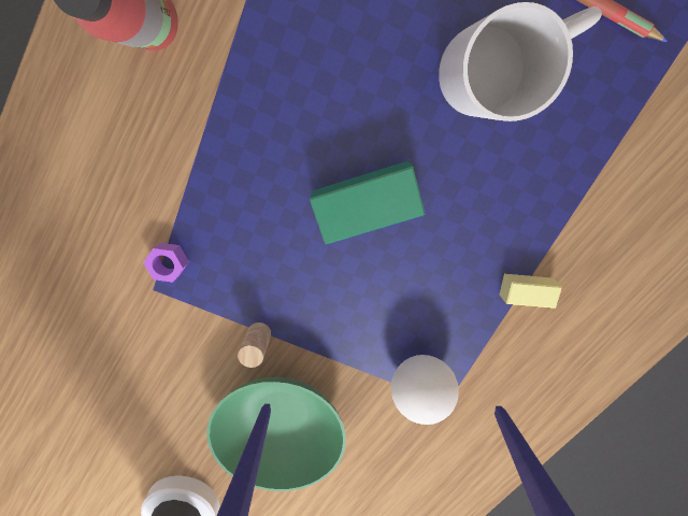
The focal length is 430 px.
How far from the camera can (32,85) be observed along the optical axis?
0.363 metres

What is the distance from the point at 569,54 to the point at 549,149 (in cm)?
11.2

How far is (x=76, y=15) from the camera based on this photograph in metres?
0.256

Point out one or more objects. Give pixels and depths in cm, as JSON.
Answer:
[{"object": "ball", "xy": [425, 389], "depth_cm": 39.7}, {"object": "mug", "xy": [512, 61], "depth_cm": 34.9}, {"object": "bowl", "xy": [290, 435], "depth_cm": 48.9}, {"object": "block", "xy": [367, 202], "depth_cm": 36.1}, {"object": "bottle", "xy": [126, 20], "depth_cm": 27.9}, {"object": "cylinder", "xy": [254, 345], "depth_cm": 40.1}]

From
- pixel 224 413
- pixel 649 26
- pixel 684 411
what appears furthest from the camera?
pixel 684 411

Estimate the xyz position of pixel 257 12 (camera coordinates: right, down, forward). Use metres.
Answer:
(-0.069, -0.197, 0.342)

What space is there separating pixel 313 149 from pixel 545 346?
314mm

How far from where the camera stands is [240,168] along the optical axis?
1.265ft

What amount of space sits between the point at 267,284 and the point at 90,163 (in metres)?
0.193

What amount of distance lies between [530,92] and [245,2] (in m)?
0.235

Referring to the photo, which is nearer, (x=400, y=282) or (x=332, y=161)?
(x=332, y=161)

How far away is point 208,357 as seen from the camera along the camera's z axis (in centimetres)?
45.8

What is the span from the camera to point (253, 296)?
43.1 centimetres

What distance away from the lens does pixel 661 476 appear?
67.35 inches

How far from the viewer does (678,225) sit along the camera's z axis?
0.402m

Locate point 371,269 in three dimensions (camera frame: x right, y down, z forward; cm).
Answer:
(2.7, 1.1, 41.9)

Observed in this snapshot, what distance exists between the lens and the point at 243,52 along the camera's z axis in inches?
13.85

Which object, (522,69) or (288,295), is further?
(288,295)
